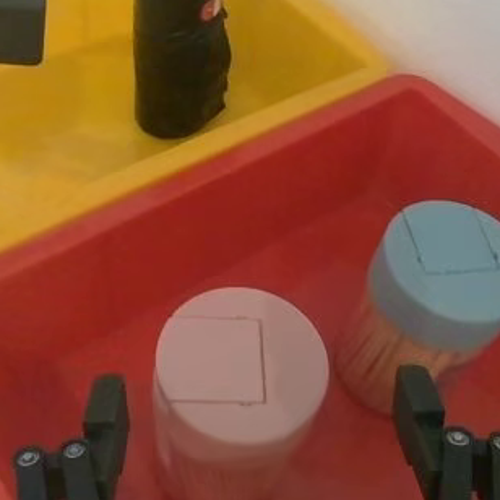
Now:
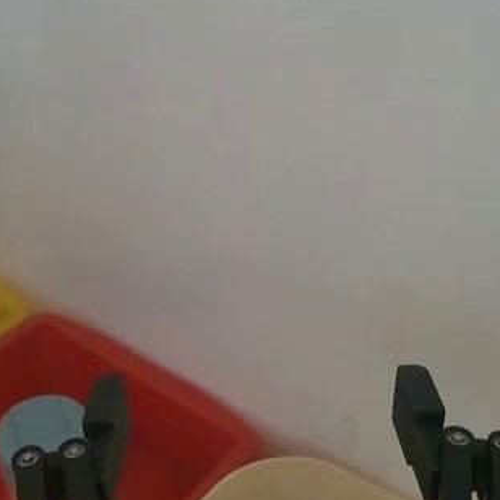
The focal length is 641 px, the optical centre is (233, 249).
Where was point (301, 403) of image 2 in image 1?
out of view
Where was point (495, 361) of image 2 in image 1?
out of view
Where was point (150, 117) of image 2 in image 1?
out of view
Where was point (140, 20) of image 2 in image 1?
out of view
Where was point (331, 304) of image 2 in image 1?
out of view
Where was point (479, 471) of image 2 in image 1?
on the gripper
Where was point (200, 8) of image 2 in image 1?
out of view
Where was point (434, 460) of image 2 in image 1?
on the gripper
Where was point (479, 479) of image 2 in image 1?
on the gripper
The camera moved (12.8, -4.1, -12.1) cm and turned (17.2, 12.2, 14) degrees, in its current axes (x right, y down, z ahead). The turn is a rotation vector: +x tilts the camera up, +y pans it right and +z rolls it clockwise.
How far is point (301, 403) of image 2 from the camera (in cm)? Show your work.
In image 1: out of view, so can't triangulate
Depth by eye ~ 35.5 cm
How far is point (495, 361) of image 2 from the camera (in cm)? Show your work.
In image 1: out of view, so can't triangulate
Depth by eye ~ 26.4 cm
